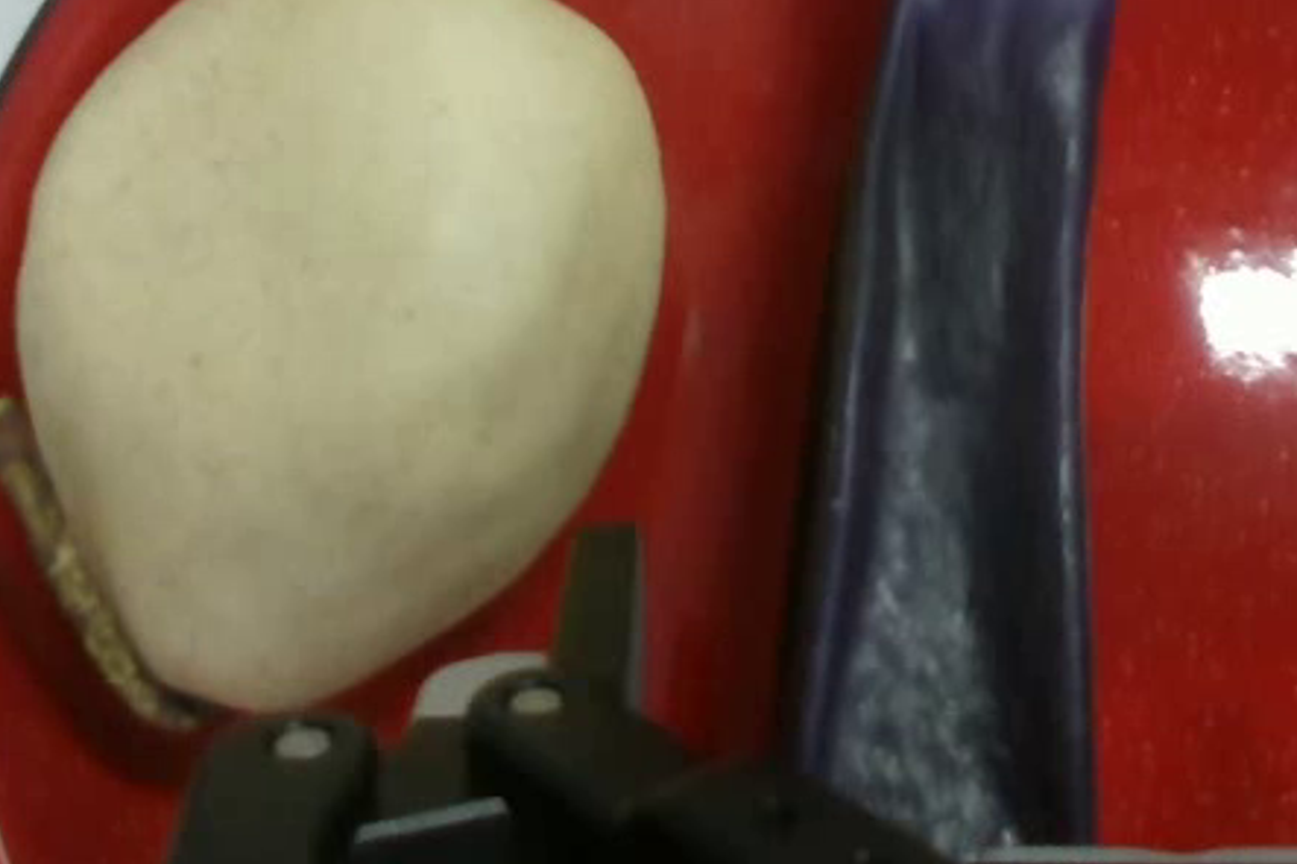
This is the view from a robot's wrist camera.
[request] Please say which way the pale yellow pear-like fruit at <335, 320> must be moved horizontally for it to be centred in this photo.
a: left
b: right
[reply] b
[request] So if the purple eggplant at <996, 291> were to go to where the pale yellow pear-like fruit at <335, 320> is, what's that move in the camera's left/right, up/down and forward/back?
a: right by 0.074 meters; down by 0.003 meters; back by 0.021 meters
b: left by 0.074 meters; down by 0.003 meters; back by 0.021 meters
[reply] b
[request] Would the robot find the pale yellow pear-like fruit at <335, 320> narrow enough for its fingers, which open to 0.2 meters?
a: No
b: Yes
[reply] b
